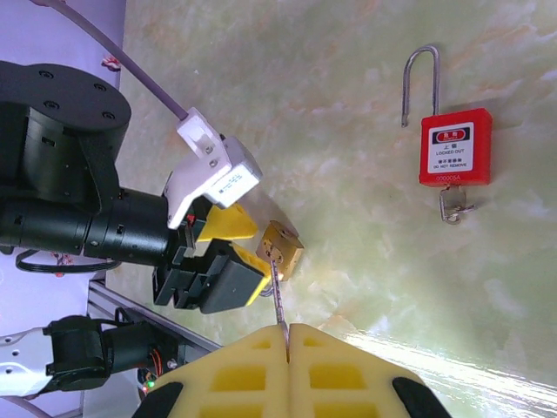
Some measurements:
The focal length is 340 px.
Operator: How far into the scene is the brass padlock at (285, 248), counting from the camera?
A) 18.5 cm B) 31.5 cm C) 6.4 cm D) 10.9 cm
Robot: B) 31.5 cm
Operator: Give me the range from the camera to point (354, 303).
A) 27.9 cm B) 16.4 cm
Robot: A) 27.9 cm
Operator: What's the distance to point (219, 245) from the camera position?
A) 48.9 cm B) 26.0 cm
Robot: B) 26.0 cm
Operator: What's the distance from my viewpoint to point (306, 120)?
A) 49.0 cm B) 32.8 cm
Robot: B) 32.8 cm
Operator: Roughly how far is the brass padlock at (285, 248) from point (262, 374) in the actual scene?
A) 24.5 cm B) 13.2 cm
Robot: A) 24.5 cm
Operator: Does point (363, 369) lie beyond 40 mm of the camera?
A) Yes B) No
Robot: A) Yes
